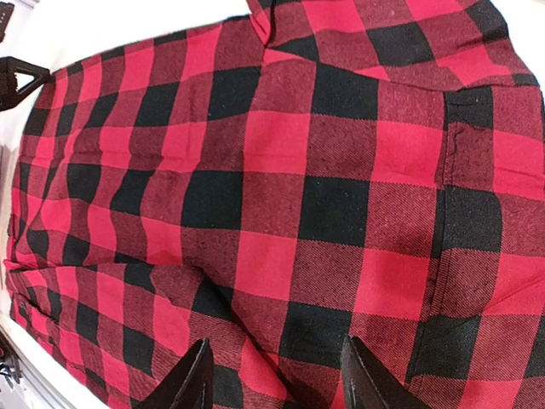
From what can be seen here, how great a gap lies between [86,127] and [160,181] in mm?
130

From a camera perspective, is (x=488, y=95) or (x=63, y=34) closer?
(x=488, y=95)

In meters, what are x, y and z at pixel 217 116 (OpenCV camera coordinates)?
(-0.039, -0.061, 0.194)

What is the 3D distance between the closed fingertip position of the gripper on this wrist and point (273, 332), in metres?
0.082

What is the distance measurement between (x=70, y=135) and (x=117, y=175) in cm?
10.7

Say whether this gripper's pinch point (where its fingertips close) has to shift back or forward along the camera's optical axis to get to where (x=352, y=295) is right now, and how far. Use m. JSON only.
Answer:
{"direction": "forward", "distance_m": 0.065}

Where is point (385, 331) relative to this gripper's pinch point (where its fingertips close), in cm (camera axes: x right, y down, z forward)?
(6.2, 2.0, 5.3)

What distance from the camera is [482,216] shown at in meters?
0.127

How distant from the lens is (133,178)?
0.217 metres

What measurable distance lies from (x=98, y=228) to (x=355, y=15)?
272mm

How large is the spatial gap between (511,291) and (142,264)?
0.789ft

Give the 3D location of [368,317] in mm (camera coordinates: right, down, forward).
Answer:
(54, 65, 152)

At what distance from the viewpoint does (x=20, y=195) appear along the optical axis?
28.9cm

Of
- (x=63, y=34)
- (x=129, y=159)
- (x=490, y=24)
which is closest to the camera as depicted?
(x=490, y=24)

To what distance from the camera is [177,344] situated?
17.9cm

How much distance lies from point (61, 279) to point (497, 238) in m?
0.368

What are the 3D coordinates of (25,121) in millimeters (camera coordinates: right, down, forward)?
(-382, -126, 321)

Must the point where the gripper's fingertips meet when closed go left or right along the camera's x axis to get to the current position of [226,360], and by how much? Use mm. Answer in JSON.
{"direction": "left", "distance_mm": 32}

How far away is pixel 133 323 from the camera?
20.0 centimetres

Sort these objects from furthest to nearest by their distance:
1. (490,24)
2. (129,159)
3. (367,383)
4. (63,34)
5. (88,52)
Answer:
(63,34)
(88,52)
(129,159)
(490,24)
(367,383)

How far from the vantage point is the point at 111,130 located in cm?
23.3

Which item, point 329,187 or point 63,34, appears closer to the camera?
point 329,187

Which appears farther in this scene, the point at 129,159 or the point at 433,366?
the point at 129,159

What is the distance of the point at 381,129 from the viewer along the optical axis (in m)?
0.156

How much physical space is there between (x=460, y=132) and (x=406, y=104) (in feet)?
0.117

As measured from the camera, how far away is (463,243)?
130mm

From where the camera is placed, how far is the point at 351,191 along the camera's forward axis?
0.528 feet
